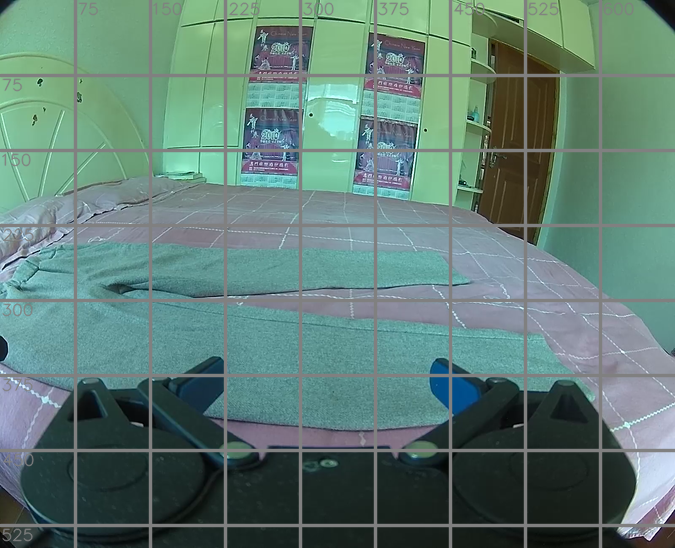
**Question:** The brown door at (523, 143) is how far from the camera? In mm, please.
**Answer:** 2186

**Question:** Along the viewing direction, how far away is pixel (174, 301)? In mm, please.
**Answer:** 386

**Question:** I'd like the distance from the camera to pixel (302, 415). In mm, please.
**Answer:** 231

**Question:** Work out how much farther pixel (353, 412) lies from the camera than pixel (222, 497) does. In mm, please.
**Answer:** 196

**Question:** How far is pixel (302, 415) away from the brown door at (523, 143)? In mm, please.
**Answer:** 2932

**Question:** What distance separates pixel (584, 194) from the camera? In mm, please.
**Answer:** 1955

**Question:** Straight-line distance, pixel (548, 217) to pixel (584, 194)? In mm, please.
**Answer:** 522

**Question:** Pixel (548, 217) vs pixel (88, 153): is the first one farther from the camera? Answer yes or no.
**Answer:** yes

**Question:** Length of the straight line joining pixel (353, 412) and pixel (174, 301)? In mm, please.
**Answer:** 283

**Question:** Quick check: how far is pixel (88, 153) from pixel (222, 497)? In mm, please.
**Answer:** 1662

